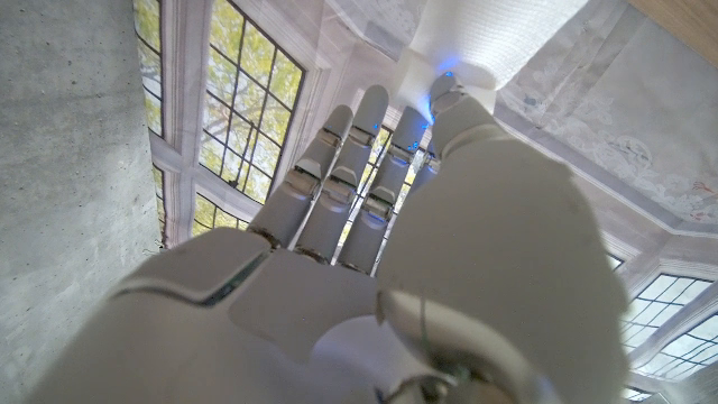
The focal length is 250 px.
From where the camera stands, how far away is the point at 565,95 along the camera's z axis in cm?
41.0

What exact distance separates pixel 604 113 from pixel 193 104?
72.7 cm

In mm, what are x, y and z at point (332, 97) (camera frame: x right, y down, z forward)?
(-53, -179, 427)

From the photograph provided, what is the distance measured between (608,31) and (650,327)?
0.685 m

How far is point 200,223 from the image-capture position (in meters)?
0.618

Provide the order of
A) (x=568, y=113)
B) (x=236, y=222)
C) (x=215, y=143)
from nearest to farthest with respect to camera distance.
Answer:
(x=568, y=113), (x=215, y=143), (x=236, y=222)

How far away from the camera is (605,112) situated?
0.419m

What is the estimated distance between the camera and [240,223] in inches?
23.04

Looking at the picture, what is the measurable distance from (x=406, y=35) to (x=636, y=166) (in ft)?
1.551

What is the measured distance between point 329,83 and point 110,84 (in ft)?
1.713

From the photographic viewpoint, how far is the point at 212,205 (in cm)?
57.9

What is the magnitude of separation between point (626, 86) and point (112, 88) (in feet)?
3.286

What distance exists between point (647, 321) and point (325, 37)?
953 mm

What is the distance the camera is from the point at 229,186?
54.2 centimetres

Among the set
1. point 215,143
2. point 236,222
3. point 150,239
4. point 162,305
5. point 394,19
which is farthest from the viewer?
point 150,239

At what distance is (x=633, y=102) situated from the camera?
0.413 m

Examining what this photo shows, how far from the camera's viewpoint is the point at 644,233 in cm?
51.8

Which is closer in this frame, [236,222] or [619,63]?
[619,63]

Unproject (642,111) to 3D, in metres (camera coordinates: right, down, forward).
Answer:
(0.467, -0.153, 0.418)

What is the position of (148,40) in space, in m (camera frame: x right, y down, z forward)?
(-0.369, -0.268, 0.428)

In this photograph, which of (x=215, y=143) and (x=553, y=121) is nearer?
(x=553, y=121)

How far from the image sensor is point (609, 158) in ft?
1.472
